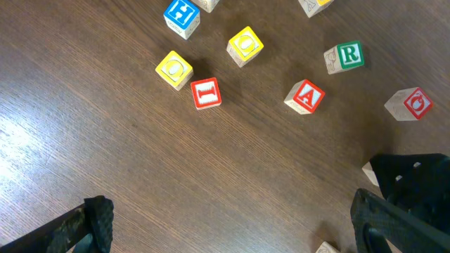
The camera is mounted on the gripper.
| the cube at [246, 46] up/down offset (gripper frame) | up by 4.0 cm |
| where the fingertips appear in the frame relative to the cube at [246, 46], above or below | below |
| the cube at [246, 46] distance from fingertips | 21.0 cm |
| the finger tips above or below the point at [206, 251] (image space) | above |
